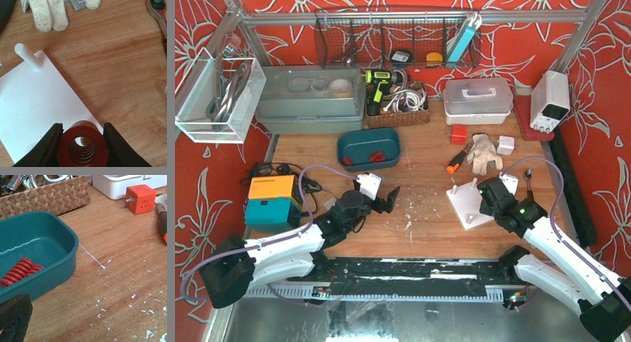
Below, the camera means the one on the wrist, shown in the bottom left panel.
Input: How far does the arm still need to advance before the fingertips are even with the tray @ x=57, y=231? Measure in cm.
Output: 22.9 cm
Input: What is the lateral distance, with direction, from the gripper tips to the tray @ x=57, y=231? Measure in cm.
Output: left by 10.4 cm
